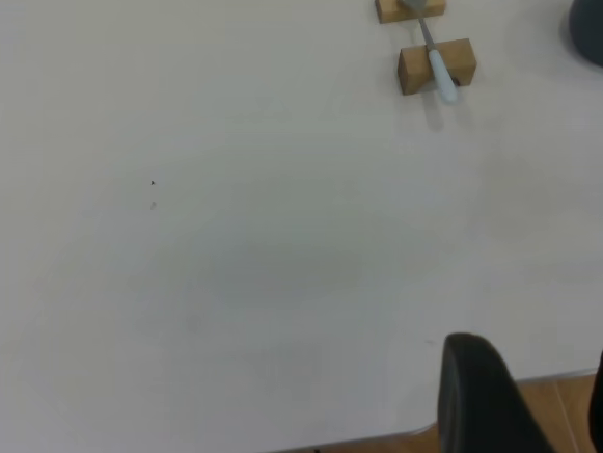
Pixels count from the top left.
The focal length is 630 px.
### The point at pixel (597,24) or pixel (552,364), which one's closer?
pixel (552,364)

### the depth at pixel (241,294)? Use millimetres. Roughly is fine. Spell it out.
five hundred seven millimetres

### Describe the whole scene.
A mostly empty, pale tabletop fills the view, with two small wooden blocks near the top and a light blue-grey utensil resting across them. Part of a dark, rounded object shows in the top right corner. Black gripper fingers are visible at the bottom right, beside the table's edge and a brown wood-look floor.

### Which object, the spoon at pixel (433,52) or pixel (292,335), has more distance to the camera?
the spoon at pixel (433,52)

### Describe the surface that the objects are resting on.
They are on a smooth, plain, whitish-grey tabletop.

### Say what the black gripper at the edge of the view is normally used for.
Grasping and picking up objects.

